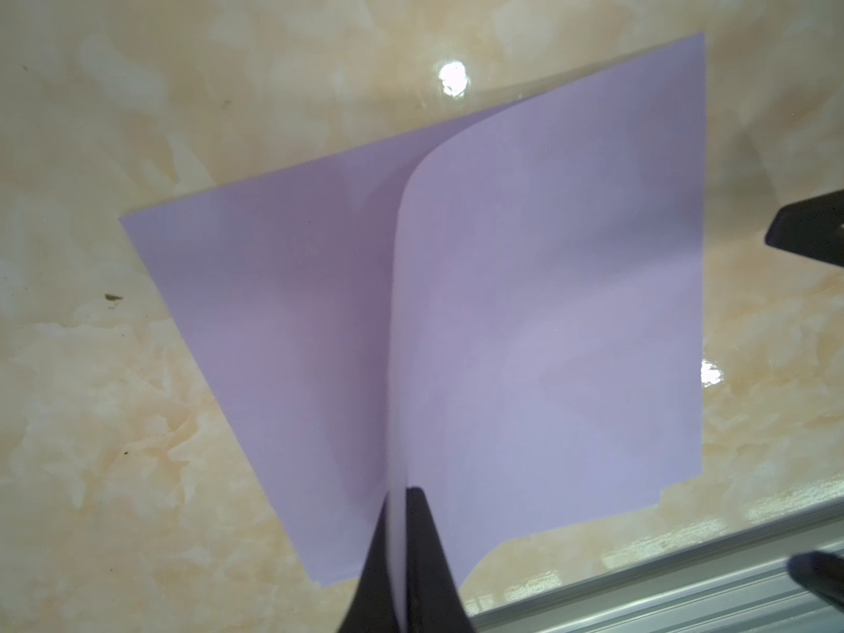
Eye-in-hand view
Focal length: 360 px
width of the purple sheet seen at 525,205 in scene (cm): 21
